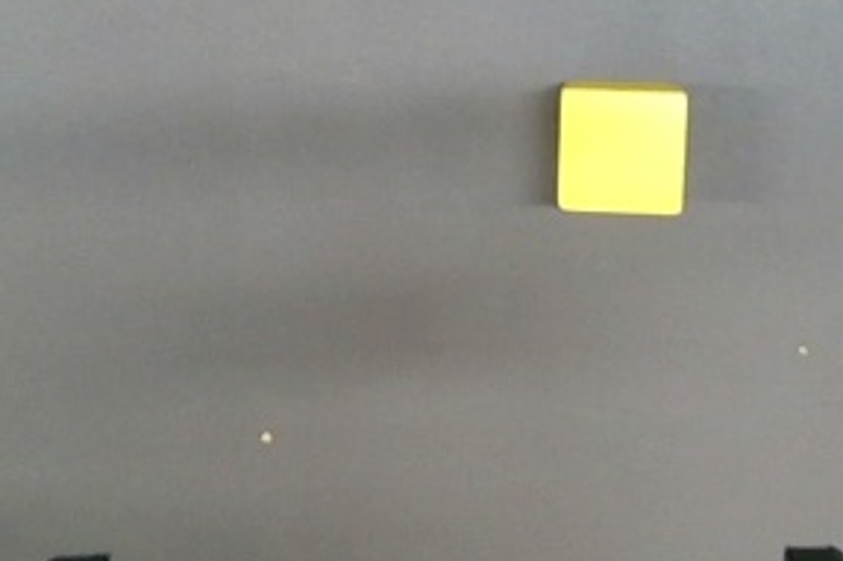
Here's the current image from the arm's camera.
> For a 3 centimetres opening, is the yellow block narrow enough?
No
